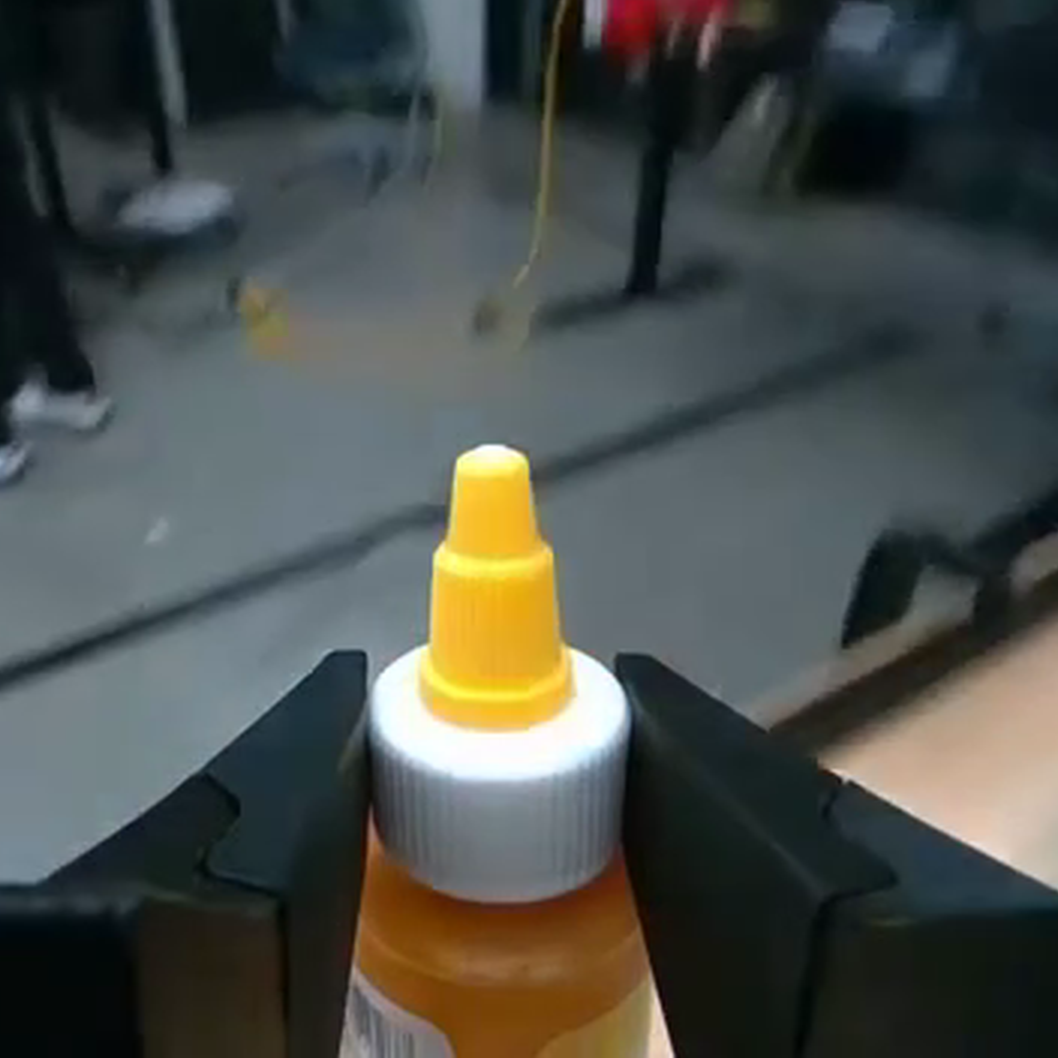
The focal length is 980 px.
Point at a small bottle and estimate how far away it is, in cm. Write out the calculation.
Pixel: (500, 972)
Edge pixels: (374, 752), (623, 752)
Size in the image = 623 - 374 = 249 px
Real size ≈ 2.3 cm
Depth = focal length * real size / size in the image = 980 * 2.3 / 249 = 9.1 cm
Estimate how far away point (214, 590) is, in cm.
191.9
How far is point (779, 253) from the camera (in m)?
3.238
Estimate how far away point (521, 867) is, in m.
0.087
